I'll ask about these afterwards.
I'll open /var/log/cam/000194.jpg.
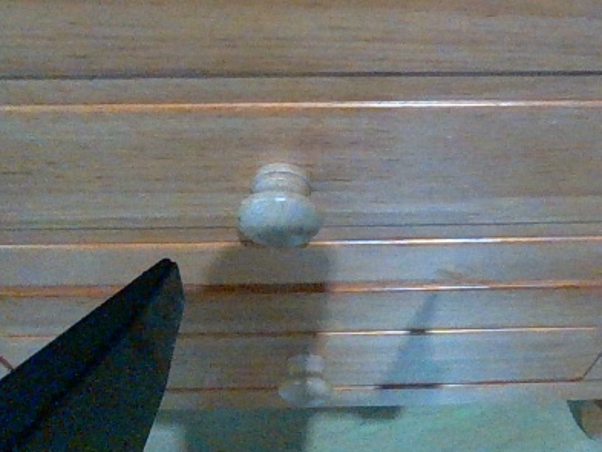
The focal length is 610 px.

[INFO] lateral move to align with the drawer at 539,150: right by 0.035 m
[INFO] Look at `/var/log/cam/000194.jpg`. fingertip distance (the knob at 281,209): 0.059 m
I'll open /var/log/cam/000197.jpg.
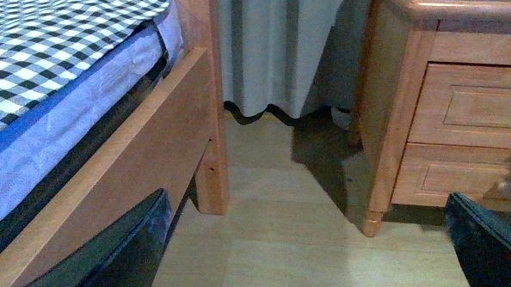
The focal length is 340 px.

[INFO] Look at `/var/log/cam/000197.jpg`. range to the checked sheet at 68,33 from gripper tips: 0.309 m
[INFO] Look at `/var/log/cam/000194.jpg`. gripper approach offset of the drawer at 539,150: 0.059 m
